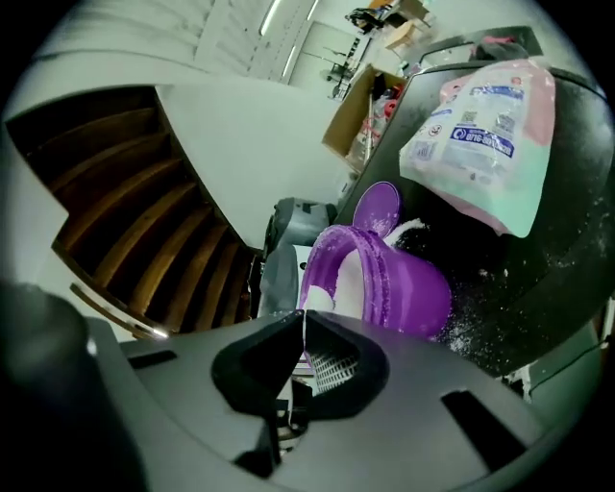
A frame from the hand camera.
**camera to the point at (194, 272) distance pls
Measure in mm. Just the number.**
1031

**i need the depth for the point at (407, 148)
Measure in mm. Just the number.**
156

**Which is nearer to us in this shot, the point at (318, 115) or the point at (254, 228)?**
point at (318, 115)

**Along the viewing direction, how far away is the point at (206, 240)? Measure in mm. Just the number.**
1272

